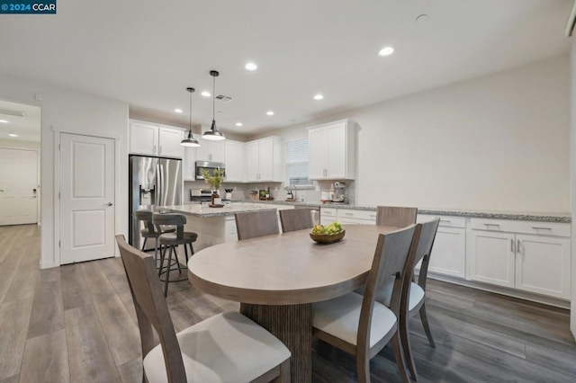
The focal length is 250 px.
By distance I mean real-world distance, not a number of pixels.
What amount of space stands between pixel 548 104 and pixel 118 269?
5.74 meters

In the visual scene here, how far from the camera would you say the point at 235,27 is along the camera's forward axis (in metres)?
2.27

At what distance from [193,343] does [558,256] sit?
3.24 m

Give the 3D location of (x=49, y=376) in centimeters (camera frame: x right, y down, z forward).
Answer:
(-145, 113, 152)

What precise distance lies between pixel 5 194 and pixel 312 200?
8837mm

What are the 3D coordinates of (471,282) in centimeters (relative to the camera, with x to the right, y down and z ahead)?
(213, 106, 291)

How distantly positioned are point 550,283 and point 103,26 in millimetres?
4805

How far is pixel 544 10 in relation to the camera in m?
2.04

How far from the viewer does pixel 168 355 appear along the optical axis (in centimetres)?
78

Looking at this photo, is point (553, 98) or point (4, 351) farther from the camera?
point (553, 98)

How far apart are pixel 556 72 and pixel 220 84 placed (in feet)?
13.0

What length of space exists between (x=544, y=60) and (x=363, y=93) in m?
2.00

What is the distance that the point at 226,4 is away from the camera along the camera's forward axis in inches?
78.8

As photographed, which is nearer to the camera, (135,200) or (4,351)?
(4,351)

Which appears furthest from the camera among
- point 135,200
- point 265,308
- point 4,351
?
point 135,200

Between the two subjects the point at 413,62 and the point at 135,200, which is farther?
the point at 135,200

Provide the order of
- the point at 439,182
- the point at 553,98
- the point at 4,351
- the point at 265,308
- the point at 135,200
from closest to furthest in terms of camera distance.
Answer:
the point at 265,308, the point at 4,351, the point at 553,98, the point at 439,182, the point at 135,200

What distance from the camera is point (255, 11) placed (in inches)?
81.6

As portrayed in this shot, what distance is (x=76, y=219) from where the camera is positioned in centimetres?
381

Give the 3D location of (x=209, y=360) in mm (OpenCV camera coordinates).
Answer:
(-292, 630, 929)

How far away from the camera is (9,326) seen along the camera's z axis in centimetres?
204

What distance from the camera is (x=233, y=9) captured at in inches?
80.7

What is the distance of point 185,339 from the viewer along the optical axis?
1.05 metres
